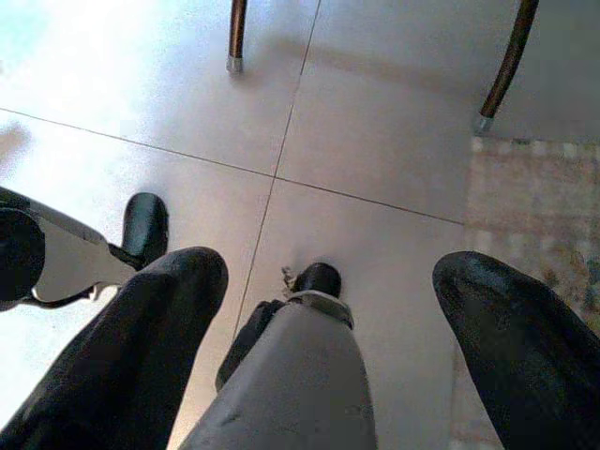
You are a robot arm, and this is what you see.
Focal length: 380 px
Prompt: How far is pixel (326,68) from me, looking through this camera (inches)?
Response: About 24.0in.

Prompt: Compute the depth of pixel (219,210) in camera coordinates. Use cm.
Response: About 61.1cm.

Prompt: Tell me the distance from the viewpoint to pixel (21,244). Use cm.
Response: Roughly 29.4cm from the viewpoint.

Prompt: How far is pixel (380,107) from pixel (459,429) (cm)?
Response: Looks like 52.4cm.

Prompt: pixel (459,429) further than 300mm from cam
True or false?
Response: true

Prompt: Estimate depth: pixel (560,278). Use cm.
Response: 60.3cm from the camera.

